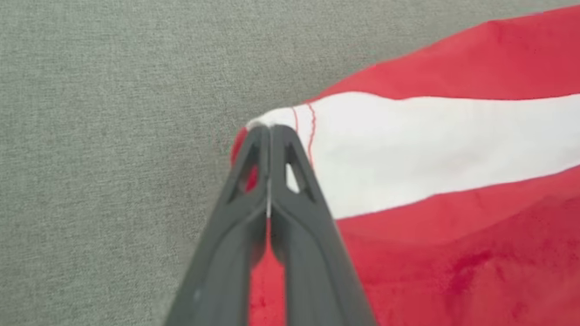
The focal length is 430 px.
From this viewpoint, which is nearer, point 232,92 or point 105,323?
point 105,323

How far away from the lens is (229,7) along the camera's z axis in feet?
0.860

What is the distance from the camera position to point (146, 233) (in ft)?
0.651

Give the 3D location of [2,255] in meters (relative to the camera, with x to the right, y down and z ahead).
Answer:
(-0.124, 0.040, 0.181)

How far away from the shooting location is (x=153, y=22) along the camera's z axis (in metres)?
0.242

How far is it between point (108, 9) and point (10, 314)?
0.166m

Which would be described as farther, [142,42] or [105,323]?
[142,42]

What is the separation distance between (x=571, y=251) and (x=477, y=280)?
6.7cm

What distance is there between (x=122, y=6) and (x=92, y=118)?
0.079 metres

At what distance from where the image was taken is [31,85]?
0.210 metres

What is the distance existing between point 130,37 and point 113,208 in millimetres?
100

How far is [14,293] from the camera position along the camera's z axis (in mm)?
178

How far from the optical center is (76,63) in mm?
220

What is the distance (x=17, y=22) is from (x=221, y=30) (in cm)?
11.7

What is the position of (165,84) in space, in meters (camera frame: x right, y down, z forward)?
(-0.069, -0.042, 0.227)

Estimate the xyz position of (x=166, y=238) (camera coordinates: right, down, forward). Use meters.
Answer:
(-0.058, 0.035, 0.200)

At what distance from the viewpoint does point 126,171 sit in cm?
20.5

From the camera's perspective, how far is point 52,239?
0.188 metres

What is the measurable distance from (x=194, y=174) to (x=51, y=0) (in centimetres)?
14.0

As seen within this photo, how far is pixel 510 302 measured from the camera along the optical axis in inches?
9.40
